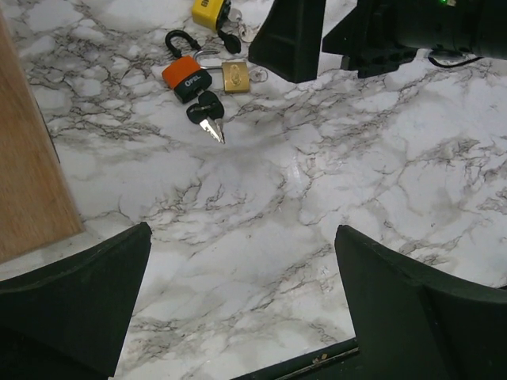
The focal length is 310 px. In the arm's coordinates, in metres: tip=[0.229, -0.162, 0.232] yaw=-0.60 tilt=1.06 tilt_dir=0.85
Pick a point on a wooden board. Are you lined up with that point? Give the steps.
Wooden board: pixel (40, 217)
Spot straight below the gripper: (210, 242)
Error right in the image ≈ -0.176 m
Error up in the image ≈ 0.025 m
Image right, in the arm's axes = (cos(yaw), sin(yaw)) = (cos(-0.60), sin(-0.60)) = (0.825, -0.565)
Image up, in the arm's axes = (-sin(yaw), cos(yaw)) = (0.565, 0.825)
Move = error right × image right + error up × image up = -0.176 × (0.825, -0.565) + 0.025 × (0.565, 0.825) = (-0.131, 0.120) m
Goal = tip + move = (0.229, -0.162) + (-0.131, 0.120) = (0.098, -0.042) m
Length of the move = √((-0.131)² + 0.120²) = 0.178 m
Lined up (within 0.02 m)? 0.178 ≥ 0.02, so no
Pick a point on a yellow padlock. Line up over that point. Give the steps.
Yellow padlock: pixel (210, 13)
Spot straight below the gripper: (210, 242)
Error right in the image ≈ -0.009 m
Error up in the image ≈ 0.273 m
Image right, in the arm's axes = (cos(yaw), sin(yaw)) = (cos(-0.60), sin(-0.60)) = (0.825, -0.565)
Image up, in the arm's axes = (-sin(yaw), cos(yaw)) = (0.565, 0.825)
Move = error right × image right + error up × image up = -0.009 × (0.825, -0.565) + 0.273 × (0.565, 0.825) = (0.147, 0.230) m
Goal = tip + move = (0.229, -0.162) + (0.147, 0.230) = (0.376, 0.068) m
Length of the move = √(0.147² + 0.230²) = 0.273 m
Already lined up (within 0.02 m)? 0.273 ≥ 0.02, so no
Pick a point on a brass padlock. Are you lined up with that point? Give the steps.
Brass padlock: pixel (236, 74)
Spot straight below the gripper: (210, 242)
Error right in the image ≈ 0.026 m
Error up in the image ≈ 0.204 m
Image right, in the arm's axes = (cos(yaw), sin(yaw)) = (cos(-0.60), sin(-0.60)) = (0.825, -0.565)
Image up, in the arm's axes = (-sin(yaw), cos(yaw)) = (0.565, 0.825)
Move = error right × image right + error up × image up = 0.026 × (0.825, -0.565) + 0.204 × (0.565, 0.825) = (0.137, 0.154) m
Goal = tip + move = (0.229, -0.162) + (0.137, 0.154) = (0.366, -0.008) m
Length of the move = √(0.137² + 0.154²) = 0.206 m
Lined up (within 0.02 m)? 0.206 ≥ 0.02, so no
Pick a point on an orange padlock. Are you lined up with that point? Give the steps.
Orange padlock: pixel (185, 77)
Spot straight below the gripper: (210, 242)
Error right in the image ≈ -0.034 m
Error up in the image ≈ 0.188 m
Image right, in the arm's axes = (cos(yaw), sin(yaw)) = (cos(-0.60), sin(-0.60)) = (0.825, -0.565)
Image up, in the arm's axes = (-sin(yaw), cos(yaw)) = (0.565, 0.825)
Move = error right × image right + error up × image up = -0.034 × (0.825, -0.565) + 0.188 × (0.565, 0.825) = (0.078, 0.174) m
Goal = tip + move = (0.229, -0.162) + (0.078, 0.174) = (0.307, 0.012) m
Length of the move = √(0.078² + 0.174²) = 0.191 m
Lined up (within 0.02 m)? 0.191 ≥ 0.02, so no
